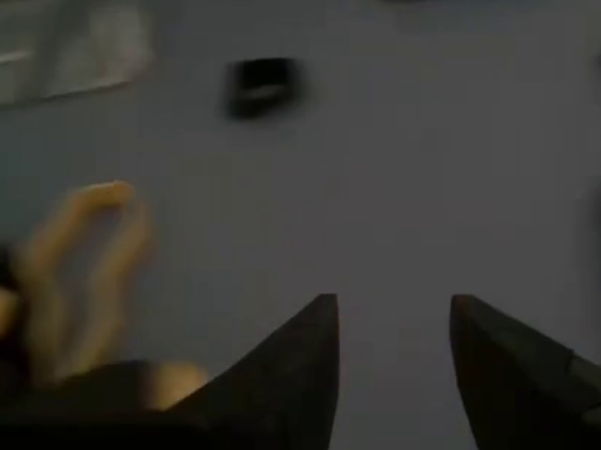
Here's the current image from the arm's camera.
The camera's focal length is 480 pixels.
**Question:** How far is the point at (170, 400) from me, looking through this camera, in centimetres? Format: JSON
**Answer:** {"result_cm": 18.9}

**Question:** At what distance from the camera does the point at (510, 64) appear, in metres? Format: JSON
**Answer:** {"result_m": 0.305}

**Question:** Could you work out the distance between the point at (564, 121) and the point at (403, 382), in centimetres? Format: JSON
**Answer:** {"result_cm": 18.5}

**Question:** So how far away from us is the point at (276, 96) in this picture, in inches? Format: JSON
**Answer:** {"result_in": 11.7}

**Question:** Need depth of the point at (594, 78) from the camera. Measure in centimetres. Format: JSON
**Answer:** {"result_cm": 28.8}

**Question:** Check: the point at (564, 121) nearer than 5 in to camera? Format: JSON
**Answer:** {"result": false}

